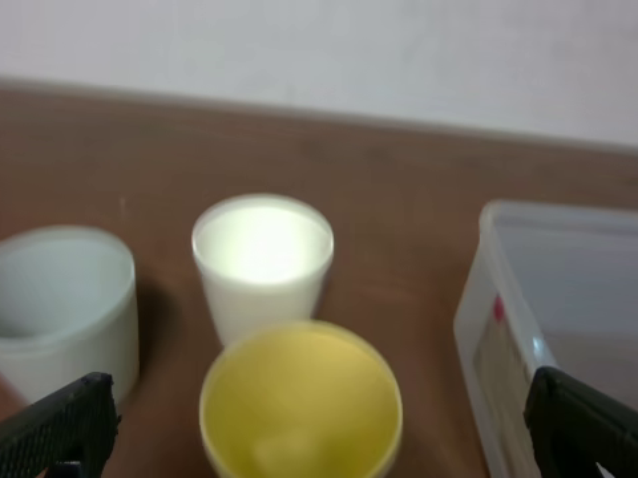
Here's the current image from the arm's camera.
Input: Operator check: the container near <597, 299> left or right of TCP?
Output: right
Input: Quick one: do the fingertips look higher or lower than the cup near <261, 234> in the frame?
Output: Lower.
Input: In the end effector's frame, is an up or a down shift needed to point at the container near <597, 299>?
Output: Down.
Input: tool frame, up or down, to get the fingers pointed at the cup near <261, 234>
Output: Down.
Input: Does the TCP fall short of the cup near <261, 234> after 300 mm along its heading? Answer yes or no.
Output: No.
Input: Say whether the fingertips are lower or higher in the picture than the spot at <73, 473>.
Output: Higher.
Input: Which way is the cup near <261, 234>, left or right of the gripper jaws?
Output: left
